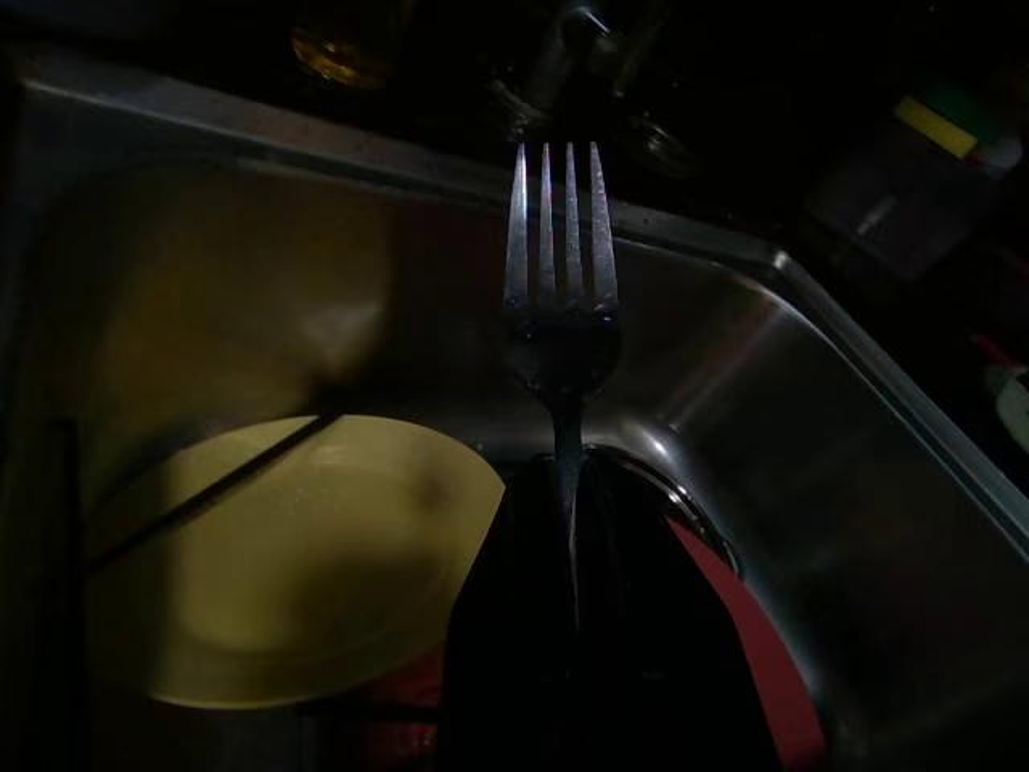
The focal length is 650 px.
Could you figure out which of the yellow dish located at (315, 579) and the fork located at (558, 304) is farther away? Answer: the yellow dish
